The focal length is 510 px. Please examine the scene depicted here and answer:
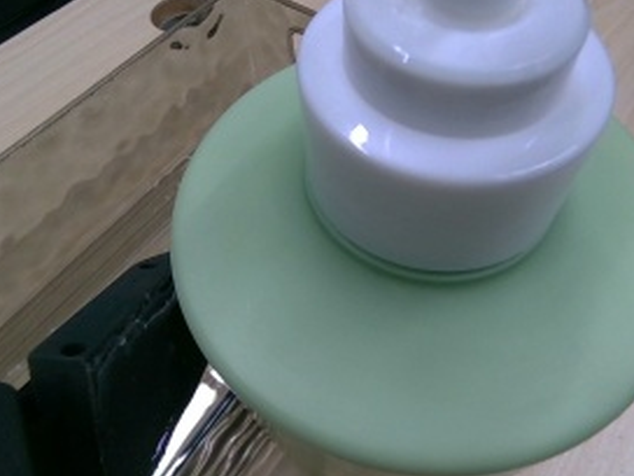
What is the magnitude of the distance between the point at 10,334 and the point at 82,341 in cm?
24.4

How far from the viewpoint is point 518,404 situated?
5.9cm

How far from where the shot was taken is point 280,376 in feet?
0.207

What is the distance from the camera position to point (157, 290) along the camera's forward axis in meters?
0.080

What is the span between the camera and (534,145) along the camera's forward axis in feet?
0.168

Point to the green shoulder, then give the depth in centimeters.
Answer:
(423,358), 6.2 centimeters

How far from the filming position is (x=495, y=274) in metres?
0.066

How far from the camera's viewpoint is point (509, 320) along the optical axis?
0.064 m

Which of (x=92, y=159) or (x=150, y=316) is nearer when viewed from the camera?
(x=150, y=316)

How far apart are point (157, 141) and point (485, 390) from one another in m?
0.278

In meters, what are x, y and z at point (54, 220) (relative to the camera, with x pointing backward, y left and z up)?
(-0.273, 0.133, 0.009)

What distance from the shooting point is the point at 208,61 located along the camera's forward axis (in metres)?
0.305

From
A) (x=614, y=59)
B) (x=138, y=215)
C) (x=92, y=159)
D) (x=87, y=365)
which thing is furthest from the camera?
(x=614, y=59)

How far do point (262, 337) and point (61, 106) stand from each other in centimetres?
35.7

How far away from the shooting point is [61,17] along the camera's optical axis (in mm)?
417

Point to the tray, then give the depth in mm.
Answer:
(38, 192), 257 mm

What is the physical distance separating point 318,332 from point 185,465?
19.7 centimetres

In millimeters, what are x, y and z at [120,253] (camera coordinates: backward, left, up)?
(-295, 109, -9)

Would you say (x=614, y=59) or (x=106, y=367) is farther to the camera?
(x=614, y=59)
